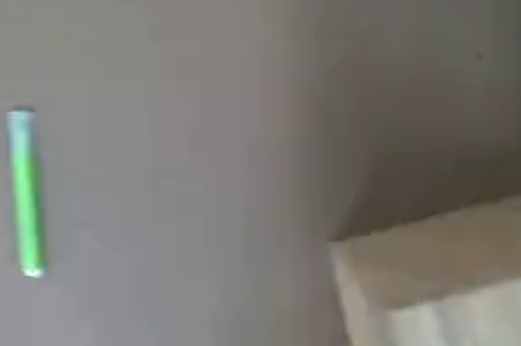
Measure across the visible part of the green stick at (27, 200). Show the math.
True size ≈ 13.4 cm
Opposite edges: (21, 108), (32, 276)
Apparent size = √((32 - 21)² + (276 - 108)²) = 168 px
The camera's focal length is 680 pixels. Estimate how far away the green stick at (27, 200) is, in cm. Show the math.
Depth = focal length × true size / apparent size = 680 × 13.4 / 168 = 54.2 cm
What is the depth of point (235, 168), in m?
0.546
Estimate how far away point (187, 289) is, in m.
0.562
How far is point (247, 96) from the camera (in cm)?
53.6
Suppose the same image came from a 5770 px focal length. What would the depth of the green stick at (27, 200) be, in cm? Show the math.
Depth = focal length × true size / apparent size = 5770 × 13.4 / 168 = 460.2 cm
